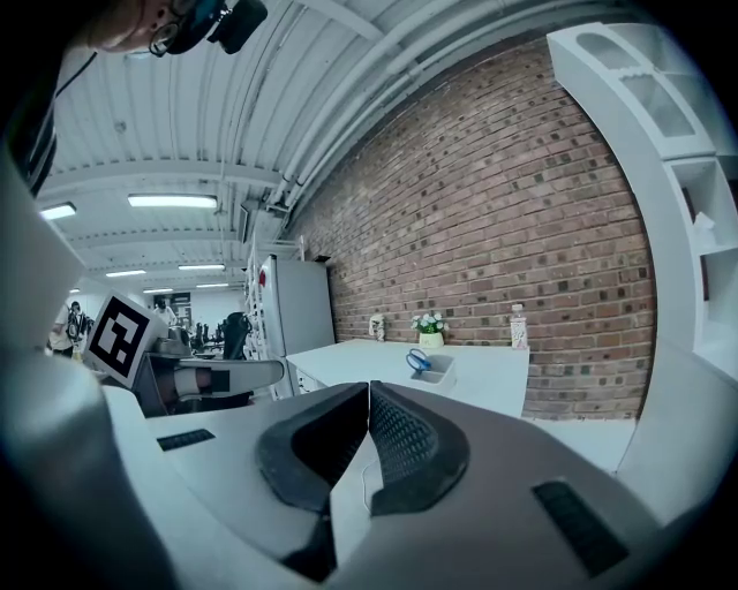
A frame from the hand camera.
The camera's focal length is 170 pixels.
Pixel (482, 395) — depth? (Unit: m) approx. 0.35 m
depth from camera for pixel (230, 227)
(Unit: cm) approx. 282 cm
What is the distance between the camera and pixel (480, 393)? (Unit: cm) approx. 37 cm
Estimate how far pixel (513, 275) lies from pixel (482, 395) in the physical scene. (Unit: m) approx. 0.55 m
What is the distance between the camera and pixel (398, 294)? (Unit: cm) approx. 111 cm
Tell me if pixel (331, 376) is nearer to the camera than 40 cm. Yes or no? no
